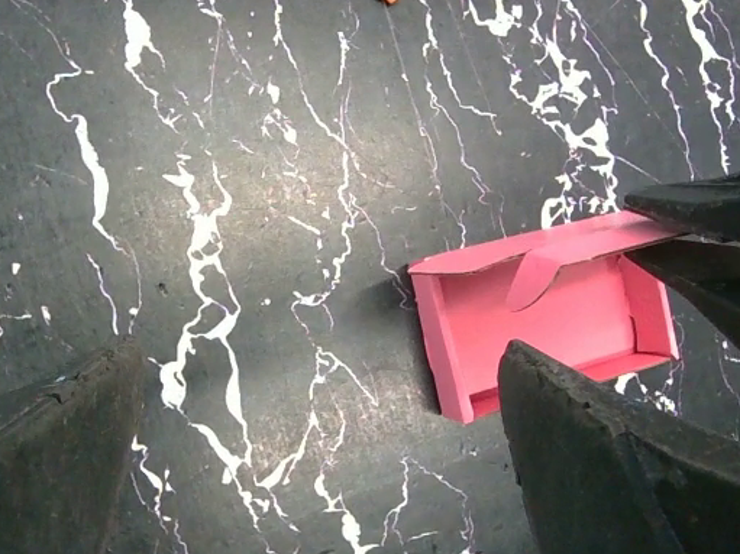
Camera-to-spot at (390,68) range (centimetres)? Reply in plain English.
About 32.2 cm.
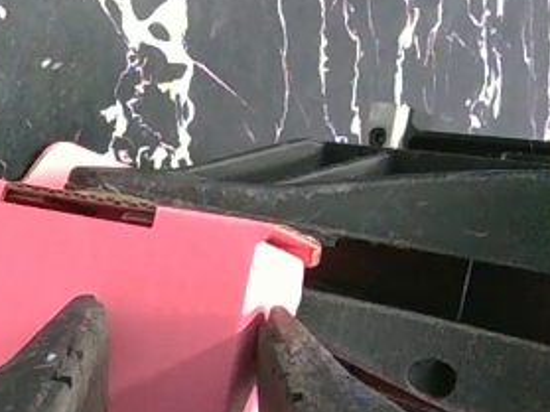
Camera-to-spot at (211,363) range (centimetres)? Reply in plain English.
About 14.2 cm.
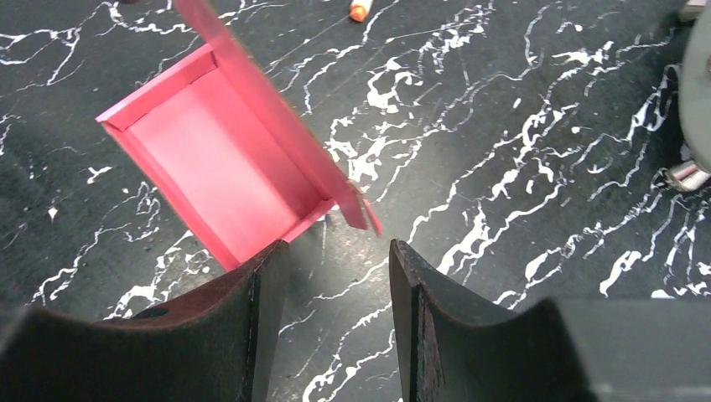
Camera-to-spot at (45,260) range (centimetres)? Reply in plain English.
About 22.1 cm.
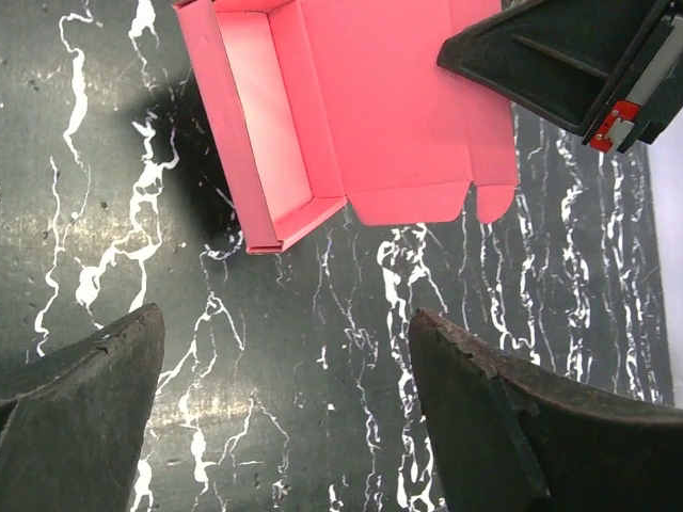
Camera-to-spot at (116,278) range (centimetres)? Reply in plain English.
About 24.0 cm.
